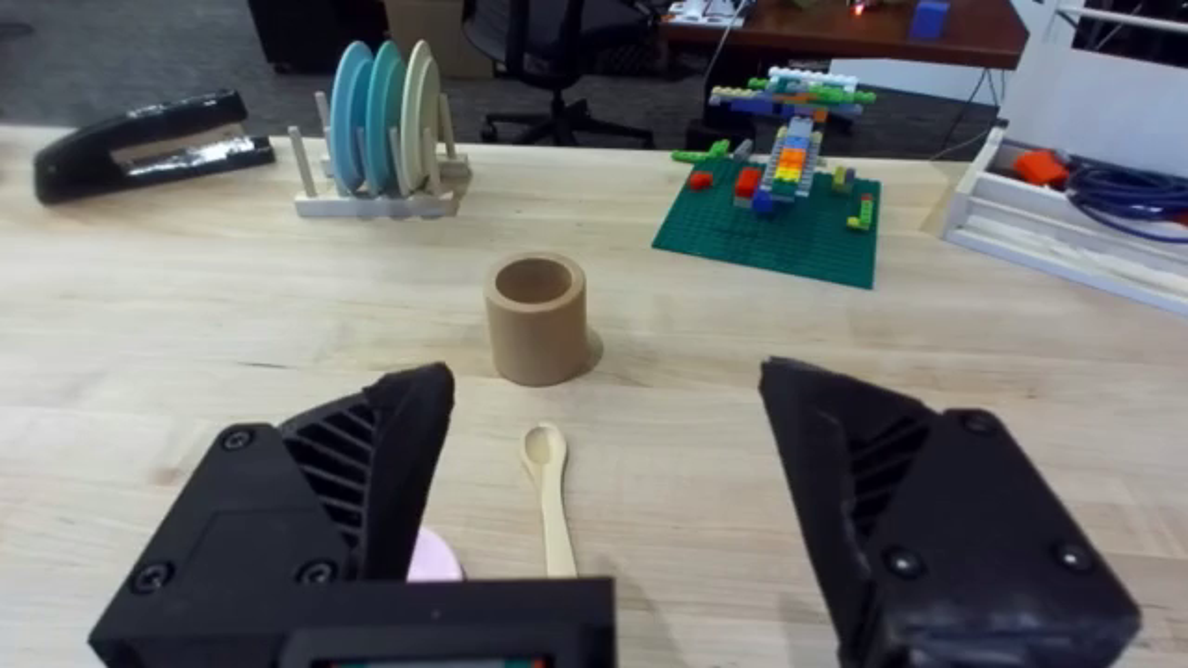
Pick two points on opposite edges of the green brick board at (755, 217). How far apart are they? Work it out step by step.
Physical span ≈ 15.9 cm
Opposite edges: (673, 205), (877, 235)
Span in pixels = √((877 − 673)² + (235 − 205)²) = 206 px
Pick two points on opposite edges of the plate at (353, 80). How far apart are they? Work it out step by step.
Physical span ≈ 10.6 cm
Opposite edges: (343, 188), (355, 43)
Span in pixels = √((355 − 343)² + (188 − 43)²) = 145 px
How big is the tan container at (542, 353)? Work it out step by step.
Physical span ≈ 7.9 cm
Opposite edges: (531, 252), (545, 385)
Span in pixels = √((545 − 531)² + (385 − 252)²) = 134 px
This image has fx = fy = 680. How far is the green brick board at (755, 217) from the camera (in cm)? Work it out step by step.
Depth = focal length × physical span / span in pixels = 680 × 15.9 / 206 = 52.5 cm
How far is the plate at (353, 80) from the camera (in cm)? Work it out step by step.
Depth = focal length × physical span / span in pixels = 680 × 10.6 / 145 = 49.7 cm
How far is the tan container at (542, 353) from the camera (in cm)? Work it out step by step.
Depth = focal length × physical span / span in pixels = 680 × 7.9 / 134 = 40.1 cm
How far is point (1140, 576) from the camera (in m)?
0.309
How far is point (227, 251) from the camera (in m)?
0.511
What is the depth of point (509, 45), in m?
1.953
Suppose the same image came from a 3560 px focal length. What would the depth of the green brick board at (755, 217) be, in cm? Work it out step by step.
Depth = focal length × physical span / span in pixels = 3560 × 15.9 / 206 = 274.8 cm
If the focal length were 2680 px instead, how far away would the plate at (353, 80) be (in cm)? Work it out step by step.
Depth = focal length × physical span / span in pixels = 2680 × 10.6 / 145 = 195.9 cm
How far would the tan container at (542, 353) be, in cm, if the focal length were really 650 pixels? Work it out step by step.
Depth = focal length × physical span / span in pixels = 650 × 7.9 / 134 = 38.3 cm
